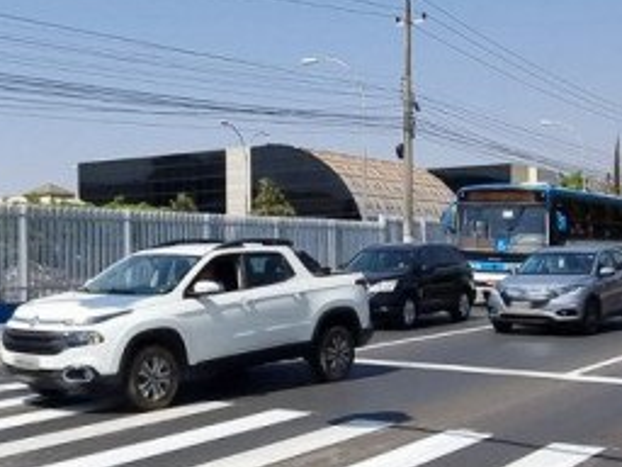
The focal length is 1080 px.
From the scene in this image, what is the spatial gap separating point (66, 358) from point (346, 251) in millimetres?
24926

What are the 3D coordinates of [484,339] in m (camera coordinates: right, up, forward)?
(3.14, -1.94, 20.26)

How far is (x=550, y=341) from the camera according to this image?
1981 cm

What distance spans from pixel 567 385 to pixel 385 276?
30.3 ft

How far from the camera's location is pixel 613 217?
119 ft

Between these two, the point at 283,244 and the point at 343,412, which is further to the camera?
the point at 283,244

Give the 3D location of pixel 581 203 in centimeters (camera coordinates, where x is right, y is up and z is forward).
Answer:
(785, 86, 3293)

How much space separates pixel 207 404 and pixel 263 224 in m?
18.8

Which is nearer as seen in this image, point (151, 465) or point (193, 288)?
point (151, 465)

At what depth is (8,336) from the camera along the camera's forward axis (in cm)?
1155

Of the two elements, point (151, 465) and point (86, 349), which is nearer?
point (151, 465)

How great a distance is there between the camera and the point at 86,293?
12275mm

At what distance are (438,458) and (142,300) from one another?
3937mm

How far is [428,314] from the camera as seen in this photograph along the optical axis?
24595 millimetres

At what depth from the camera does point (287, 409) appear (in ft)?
38.3

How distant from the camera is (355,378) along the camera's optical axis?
47.8 feet

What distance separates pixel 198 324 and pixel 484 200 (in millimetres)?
19891

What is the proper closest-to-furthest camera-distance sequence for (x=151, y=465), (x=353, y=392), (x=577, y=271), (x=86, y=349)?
(x=151, y=465), (x=86, y=349), (x=353, y=392), (x=577, y=271)

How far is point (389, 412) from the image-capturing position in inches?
459

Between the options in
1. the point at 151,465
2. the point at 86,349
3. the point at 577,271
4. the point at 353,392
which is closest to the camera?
the point at 151,465

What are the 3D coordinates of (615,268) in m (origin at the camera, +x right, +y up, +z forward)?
(6.05, -0.72, 22.58)

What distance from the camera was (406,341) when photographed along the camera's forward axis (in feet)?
65.8

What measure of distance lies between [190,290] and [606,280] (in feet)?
39.4
